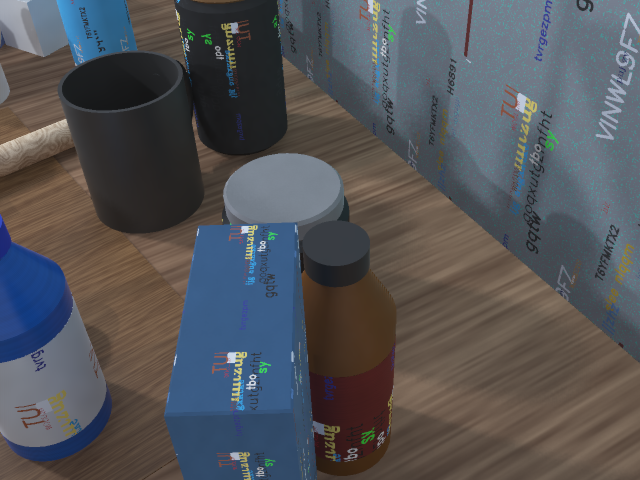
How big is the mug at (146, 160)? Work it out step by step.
Real size ~ 13.8 cm
Edges: (113, 53), (168, 227)
Size in the image = sqrt((168 - 113)**2 + (227 - 53)**2) = 182 px
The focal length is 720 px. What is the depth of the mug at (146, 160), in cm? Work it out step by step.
Distance = focal length * real size / size in the image = 720 * 13.8 / 182 = 54.6 cm
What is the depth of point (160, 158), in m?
0.516
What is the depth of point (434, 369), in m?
0.447
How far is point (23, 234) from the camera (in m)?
0.557
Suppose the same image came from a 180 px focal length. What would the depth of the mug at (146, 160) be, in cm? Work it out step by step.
Distance = focal length * real size / size in the image = 180 * 13.8 / 182 = 13.6 cm
